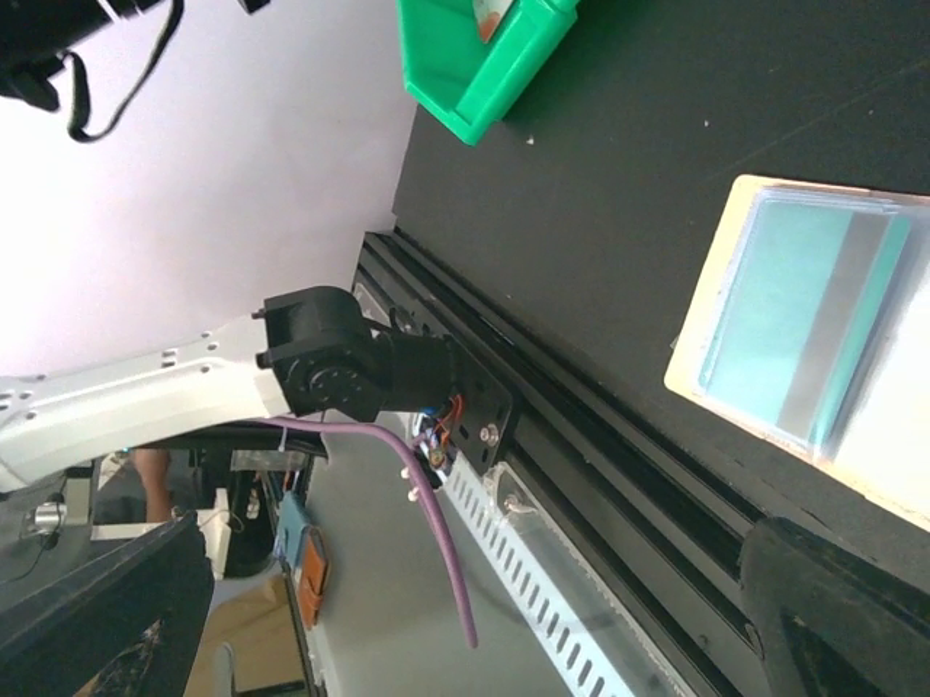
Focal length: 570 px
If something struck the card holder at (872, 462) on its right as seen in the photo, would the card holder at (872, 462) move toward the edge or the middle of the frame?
the middle
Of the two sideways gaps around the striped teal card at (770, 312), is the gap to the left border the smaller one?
no
